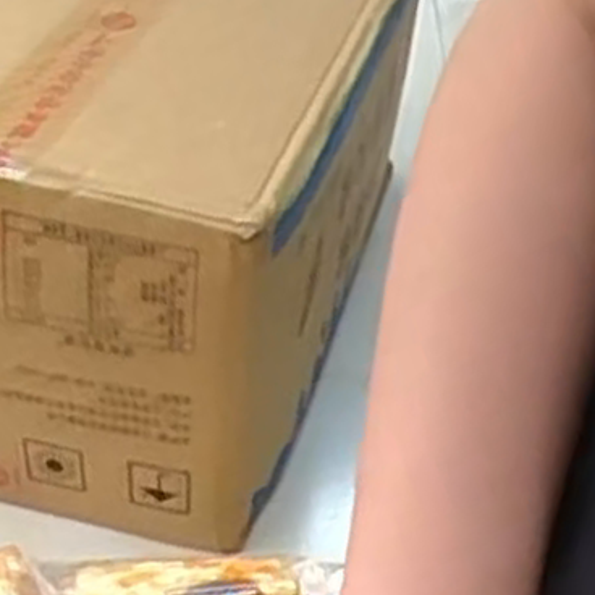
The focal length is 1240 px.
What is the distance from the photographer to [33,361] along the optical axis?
22.25 inches

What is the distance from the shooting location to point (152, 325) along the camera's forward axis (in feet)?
1.758

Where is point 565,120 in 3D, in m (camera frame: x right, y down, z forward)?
(0.070, -0.046, 0.330)

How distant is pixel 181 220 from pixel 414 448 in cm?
22.0

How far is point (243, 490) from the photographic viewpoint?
0.608 metres

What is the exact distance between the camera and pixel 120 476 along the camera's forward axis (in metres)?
0.599

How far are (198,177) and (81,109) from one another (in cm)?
7.9

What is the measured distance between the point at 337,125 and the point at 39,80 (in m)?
0.144

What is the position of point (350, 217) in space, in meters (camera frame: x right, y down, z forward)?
(0.028, -0.043, 0.670)

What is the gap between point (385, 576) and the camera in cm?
31.0

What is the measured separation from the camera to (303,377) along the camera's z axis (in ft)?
2.089

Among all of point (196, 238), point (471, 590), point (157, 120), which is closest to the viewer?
point (471, 590)

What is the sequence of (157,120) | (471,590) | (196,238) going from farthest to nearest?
(157,120)
(196,238)
(471,590)

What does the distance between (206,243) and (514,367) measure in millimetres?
216

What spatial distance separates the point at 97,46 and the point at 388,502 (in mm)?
378

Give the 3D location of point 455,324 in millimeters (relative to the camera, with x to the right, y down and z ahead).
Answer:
(41, 7, 321)

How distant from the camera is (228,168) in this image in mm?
538

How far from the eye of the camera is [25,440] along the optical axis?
59.8cm

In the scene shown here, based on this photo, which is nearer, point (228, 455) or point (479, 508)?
point (479, 508)

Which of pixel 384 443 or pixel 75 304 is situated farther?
pixel 75 304

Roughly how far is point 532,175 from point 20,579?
0.685 feet

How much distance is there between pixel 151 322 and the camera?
0.535 meters
